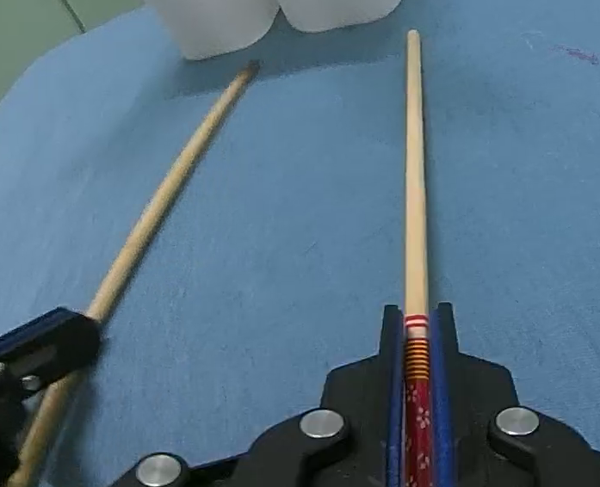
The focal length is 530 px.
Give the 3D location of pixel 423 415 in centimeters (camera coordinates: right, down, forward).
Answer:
(2.4, 3.7, 10.5)

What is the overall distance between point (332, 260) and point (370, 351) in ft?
0.12

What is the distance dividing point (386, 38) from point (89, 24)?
1.64m

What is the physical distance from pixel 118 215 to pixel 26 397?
106mm

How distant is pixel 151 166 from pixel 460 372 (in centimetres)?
19.2

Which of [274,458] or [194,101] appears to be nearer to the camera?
[274,458]

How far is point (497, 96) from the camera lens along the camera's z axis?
177mm

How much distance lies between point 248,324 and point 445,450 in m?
0.10

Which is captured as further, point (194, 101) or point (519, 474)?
point (194, 101)

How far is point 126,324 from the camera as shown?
0.616 feet

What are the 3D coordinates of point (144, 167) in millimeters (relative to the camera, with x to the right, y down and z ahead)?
(-76, -34, 245)

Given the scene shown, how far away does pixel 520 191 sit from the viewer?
0.490 feet

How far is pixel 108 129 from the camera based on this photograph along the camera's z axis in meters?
0.29

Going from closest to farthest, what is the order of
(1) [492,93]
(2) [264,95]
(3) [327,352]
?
(3) [327,352]
(1) [492,93]
(2) [264,95]

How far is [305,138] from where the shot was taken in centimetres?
20.7

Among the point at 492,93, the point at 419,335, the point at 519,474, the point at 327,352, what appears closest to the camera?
the point at 519,474

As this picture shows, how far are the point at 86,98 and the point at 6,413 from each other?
263 millimetres

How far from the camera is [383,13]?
0.24 meters

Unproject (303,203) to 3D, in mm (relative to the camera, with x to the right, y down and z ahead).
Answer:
(1, -14, 185)

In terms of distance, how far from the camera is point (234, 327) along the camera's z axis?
16.6cm

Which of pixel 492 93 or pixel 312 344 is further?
pixel 492 93

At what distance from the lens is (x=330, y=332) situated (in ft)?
0.49

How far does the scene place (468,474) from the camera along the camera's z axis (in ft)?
0.23
